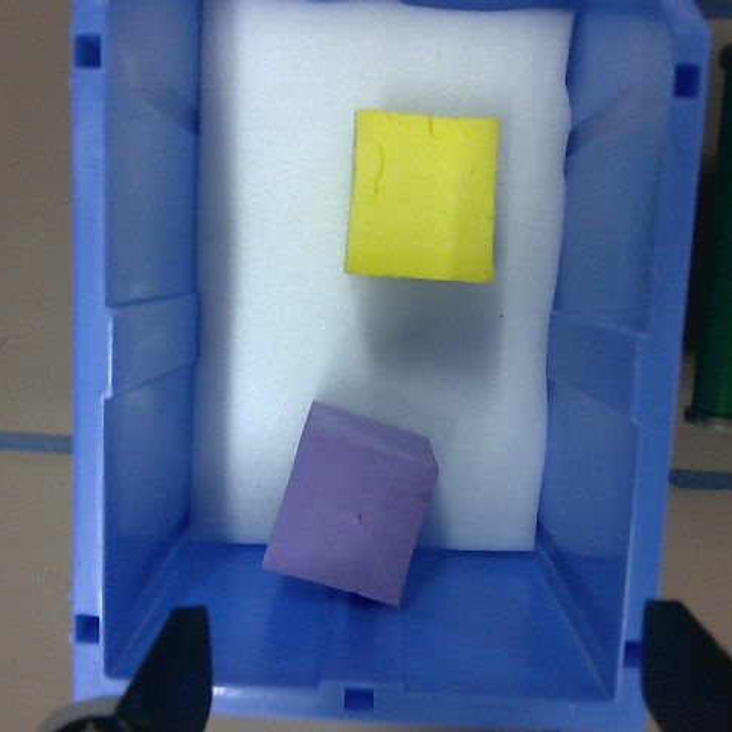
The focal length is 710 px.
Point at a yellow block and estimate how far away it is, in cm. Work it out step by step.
Location: (423, 194)
Opposite edges: (418, 278), (429, 115)
Span in the image = sqrt((429 - 418)^2 + (278 - 115)^2) = 163 px
Real span ≈ 6.1 cm
Distance = focal length * real span / span in the image = 710 * 6.1 / 163 = 26.6 cm
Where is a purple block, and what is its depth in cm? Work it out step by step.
Location: (354, 499)
Opposite edges: (330, 587), (378, 423)
Span in the image = sqrt((378 - 330)^2 + (587 - 423)^2) = 171 px
Real span ≈ 7.4 cm
Distance = focal length * real span / span in the image = 710 * 7.4 / 171 = 30.7 cm
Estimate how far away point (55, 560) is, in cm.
38.9
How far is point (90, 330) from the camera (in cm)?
23.4
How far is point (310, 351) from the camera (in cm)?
33.7
